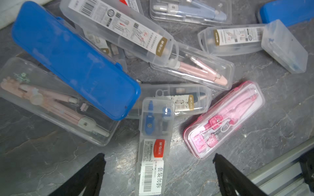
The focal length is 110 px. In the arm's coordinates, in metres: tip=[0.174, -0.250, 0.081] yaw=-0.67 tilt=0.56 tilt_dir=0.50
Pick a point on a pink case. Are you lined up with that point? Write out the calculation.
Pink case: pixel (224, 119)
Going straight down, the gripper lands at: (151, 141)
Error right in the image ≈ 0.118 m
Error up in the image ≈ 0.021 m
Image right, in the arm's axes = (cos(yaw), sin(yaw)) = (cos(-0.67), sin(-0.67)) = (0.784, -0.621)
Image up, in the arm's axes = (-sin(yaw), cos(yaw)) = (0.621, 0.784)
Move = error right · image right + error up · image up = 0.118 · (0.784, -0.621) + 0.021 · (0.621, 0.784) = (0.106, -0.057) m
Target = tip + move = (0.174, -0.250) + (0.106, -0.057) = (0.280, -0.307) m
Distance to move = √(0.106² + (-0.057)²) = 0.120 m
Lined up (within 0.02 m)? 0.120 ≥ 0.02, so no
